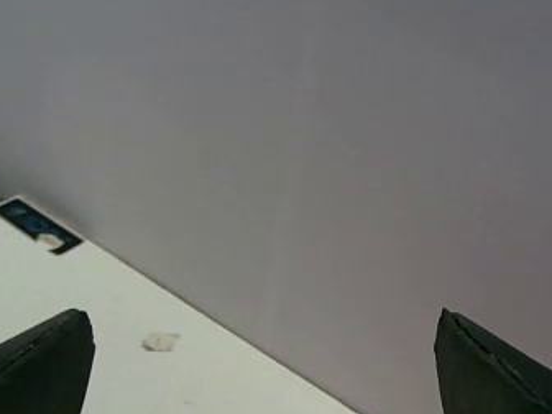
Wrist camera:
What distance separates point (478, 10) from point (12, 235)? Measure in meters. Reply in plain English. As the crow flies, point (478, 10) to point (12, 235) is 0.504 meters.
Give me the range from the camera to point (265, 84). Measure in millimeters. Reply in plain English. The distance from the camera to point (265, 84) is 439 millimeters.
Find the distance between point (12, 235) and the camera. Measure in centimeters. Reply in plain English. Point (12, 235) is at a depth of 65.1 centimeters.
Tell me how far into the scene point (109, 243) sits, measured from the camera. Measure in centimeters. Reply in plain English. From the lens, point (109, 243) is about 63.8 centimeters away.
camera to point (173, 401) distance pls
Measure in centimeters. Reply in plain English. The camera sees point (173, 401) at a depth of 50.0 centimeters.
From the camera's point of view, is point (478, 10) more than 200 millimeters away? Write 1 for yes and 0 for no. 1
